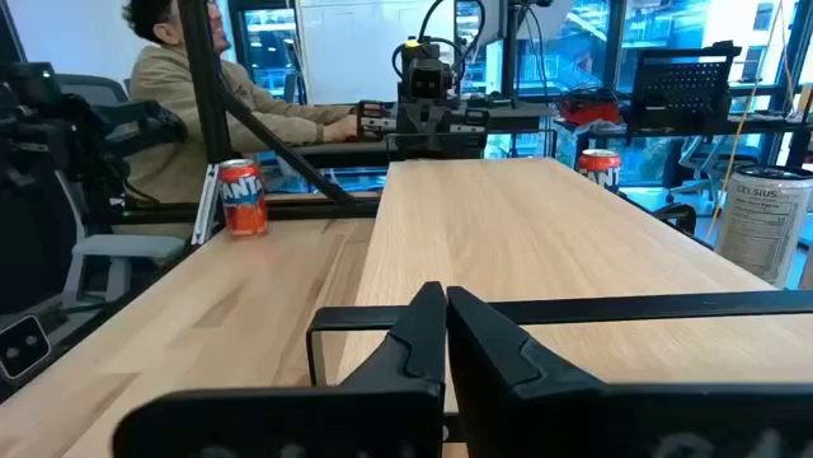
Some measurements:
Q: I need the width of the red canned beverage at (241, 190).
[A] 4.1 cm [B] 2.6 cm [C] 10.0 cm [D] 6.4 cm
A: D
Q: If you measured from the camera, would the can at (769, 190) or the red canned beverage at (241, 190) be closer?
[A] the can [B] the red canned beverage
A: A
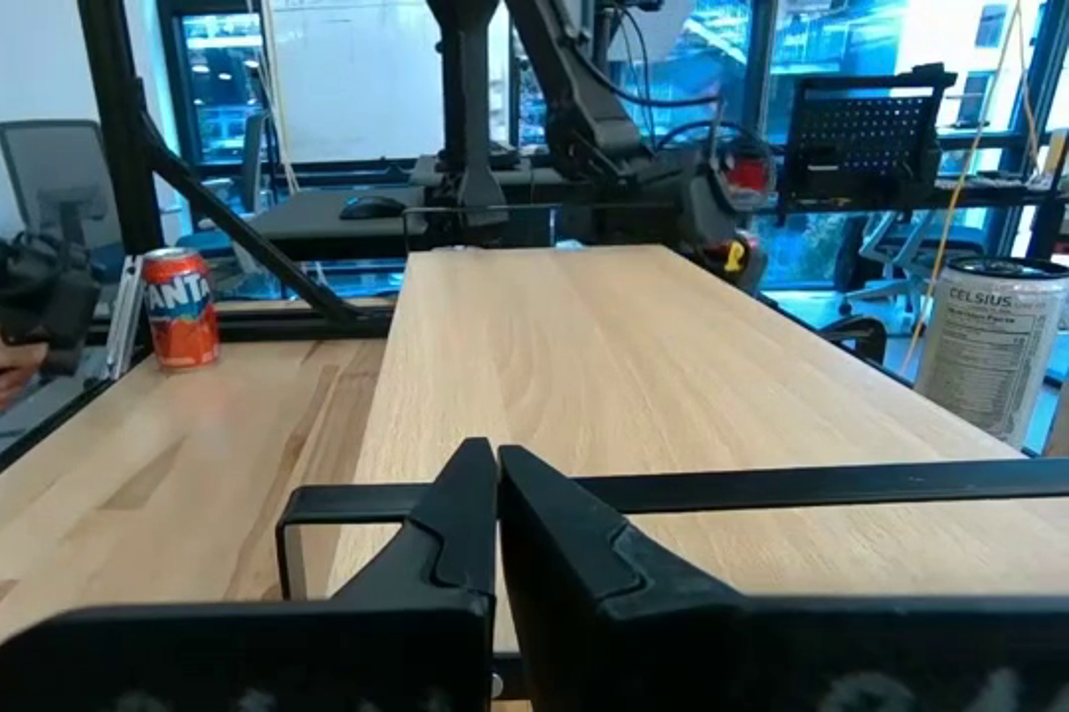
Q: If you measured from the camera, would the red canned beverage at (179, 299) or the can at (1000, 293) be closer?
[A] the can [B] the red canned beverage
A: A
